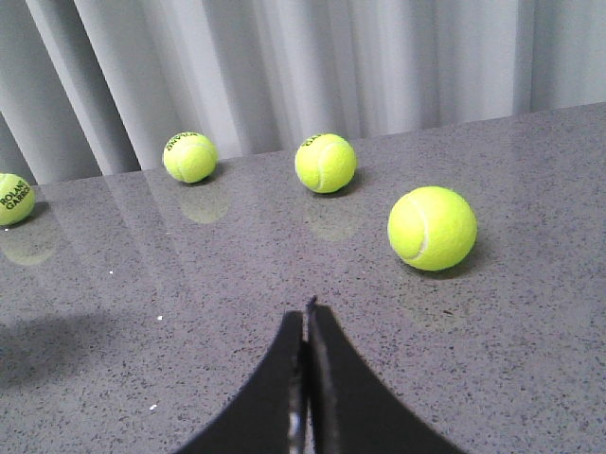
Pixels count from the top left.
1. Distance from camera to the surface at (151, 271): does it exceed 20 cm?
Yes
2. Distance from camera to the surface at (528, 305): does it exceed 50 cm?
No
3. Distance from camera to the surface at (406, 123): does it exceed 40 cm?
Yes
4. Distance from camera to the surface at (175, 95): does it exceed 50 cm?
Yes
